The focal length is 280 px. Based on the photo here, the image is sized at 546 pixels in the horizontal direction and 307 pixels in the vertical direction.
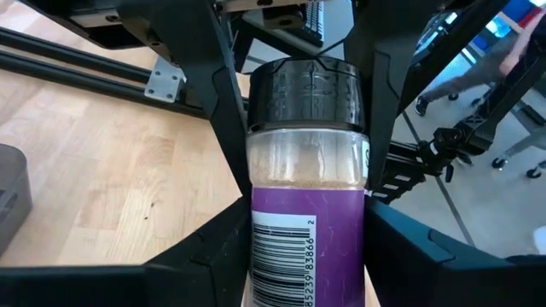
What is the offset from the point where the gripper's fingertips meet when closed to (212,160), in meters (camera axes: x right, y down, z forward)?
(-0.116, -0.012, 0.359)

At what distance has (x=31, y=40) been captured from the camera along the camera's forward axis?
1.474 ft

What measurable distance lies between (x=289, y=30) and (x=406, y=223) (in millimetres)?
761

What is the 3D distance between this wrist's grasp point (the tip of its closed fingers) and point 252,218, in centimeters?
2.3

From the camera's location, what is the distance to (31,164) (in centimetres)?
35.1

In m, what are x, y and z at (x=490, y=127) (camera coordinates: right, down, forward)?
(0.464, -0.062, 0.591)

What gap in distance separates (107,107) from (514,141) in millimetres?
3790

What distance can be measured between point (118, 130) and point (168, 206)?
15.4cm

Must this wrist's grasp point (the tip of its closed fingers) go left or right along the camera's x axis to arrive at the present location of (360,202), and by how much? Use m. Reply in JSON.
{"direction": "right", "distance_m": 0.019}

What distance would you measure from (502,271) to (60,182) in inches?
17.20

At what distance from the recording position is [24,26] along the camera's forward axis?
47.3 centimetres

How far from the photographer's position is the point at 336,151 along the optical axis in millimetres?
90

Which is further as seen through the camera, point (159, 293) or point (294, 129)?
point (294, 129)

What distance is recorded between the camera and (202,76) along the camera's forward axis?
0.100 meters

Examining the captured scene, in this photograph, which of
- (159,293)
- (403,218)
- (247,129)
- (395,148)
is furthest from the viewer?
(395,148)

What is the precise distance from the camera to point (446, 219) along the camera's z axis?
199.3cm

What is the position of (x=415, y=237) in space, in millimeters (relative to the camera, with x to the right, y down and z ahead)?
(35, 20, 69)

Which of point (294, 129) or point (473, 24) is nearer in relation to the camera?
point (294, 129)

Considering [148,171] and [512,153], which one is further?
[512,153]

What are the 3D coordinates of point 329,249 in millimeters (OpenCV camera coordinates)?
(17, 29, 85)

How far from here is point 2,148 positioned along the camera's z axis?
0.268m

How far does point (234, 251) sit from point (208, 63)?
0.213 feet

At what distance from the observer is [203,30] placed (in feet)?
0.304

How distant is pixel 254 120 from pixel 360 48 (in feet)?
0.165

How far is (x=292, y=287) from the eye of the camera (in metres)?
0.083

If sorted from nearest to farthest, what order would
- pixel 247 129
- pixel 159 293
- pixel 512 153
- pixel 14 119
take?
pixel 159 293 → pixel 247 129 → pixel 14 119 → pixel 512 153

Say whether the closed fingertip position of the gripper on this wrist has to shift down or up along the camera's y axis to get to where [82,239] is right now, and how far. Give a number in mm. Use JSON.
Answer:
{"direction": "down", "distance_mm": 79}
